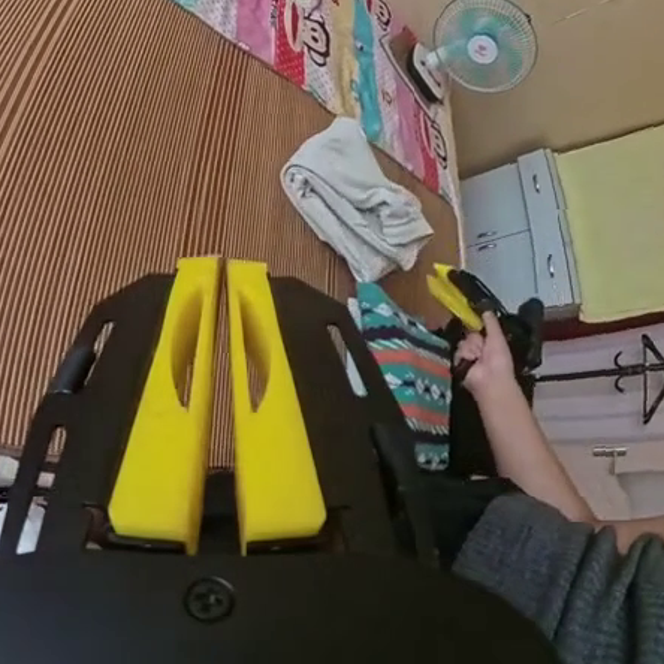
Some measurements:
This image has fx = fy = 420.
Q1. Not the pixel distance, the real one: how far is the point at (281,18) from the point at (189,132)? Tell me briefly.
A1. About 49.8 centimeters.

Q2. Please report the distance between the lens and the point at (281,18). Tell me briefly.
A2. It's roughly 82.2 centimeters from the lens.

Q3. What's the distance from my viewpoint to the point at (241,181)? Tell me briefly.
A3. It's about 68.1 centimeters away.

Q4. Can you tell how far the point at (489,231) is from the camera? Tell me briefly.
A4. Depth: 235.1 centimeters.

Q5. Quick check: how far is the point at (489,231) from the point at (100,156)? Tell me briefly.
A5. They're about 227.2 centimeters apart.

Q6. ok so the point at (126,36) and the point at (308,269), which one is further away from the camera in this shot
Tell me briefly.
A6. Probably the point at (308,269).

